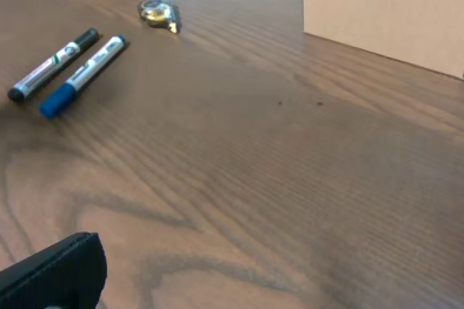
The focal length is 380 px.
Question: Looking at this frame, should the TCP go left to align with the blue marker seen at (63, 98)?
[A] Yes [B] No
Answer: A

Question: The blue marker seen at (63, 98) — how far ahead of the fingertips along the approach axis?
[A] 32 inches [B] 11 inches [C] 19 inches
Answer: B

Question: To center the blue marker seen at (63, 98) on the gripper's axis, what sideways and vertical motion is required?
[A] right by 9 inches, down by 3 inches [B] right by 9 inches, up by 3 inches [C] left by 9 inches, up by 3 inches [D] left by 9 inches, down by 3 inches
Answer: D

